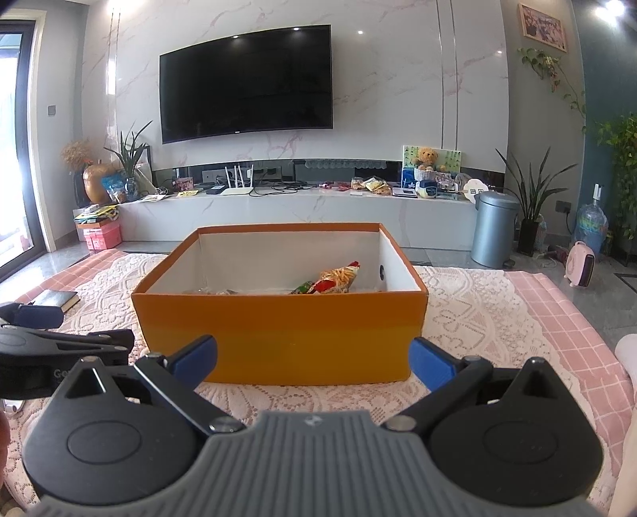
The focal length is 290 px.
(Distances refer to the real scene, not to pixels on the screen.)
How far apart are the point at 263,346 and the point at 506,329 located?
340 millimetres

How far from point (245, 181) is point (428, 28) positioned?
1.575 meters

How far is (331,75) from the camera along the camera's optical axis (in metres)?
1.459

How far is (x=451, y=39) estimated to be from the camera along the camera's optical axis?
130.6cm

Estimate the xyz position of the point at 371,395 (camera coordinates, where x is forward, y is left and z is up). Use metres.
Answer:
(0.284, -0.058, -0.132)

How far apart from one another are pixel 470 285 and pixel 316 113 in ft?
4.782

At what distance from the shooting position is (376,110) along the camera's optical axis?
160.0cm

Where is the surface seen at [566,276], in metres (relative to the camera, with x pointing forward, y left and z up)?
(1.287, -1.472, -0.052)

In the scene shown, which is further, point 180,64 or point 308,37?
point 180,64

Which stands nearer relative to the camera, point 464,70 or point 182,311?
point 182,311

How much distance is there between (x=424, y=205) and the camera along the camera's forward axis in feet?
5.154

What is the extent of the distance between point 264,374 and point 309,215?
1.464 m

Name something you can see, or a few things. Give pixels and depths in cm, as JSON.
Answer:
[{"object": "chip bag", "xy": [339, 278], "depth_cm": 39.0}, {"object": "box", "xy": [279, 334], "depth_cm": 26.8}]

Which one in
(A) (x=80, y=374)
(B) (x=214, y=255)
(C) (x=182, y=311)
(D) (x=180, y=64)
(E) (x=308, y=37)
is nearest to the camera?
(A) (x=80, y=374)

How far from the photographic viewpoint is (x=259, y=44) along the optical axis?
4.619 feet

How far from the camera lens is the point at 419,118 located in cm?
158.4

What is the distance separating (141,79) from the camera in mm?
1614

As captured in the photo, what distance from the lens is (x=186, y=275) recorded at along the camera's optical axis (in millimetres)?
392
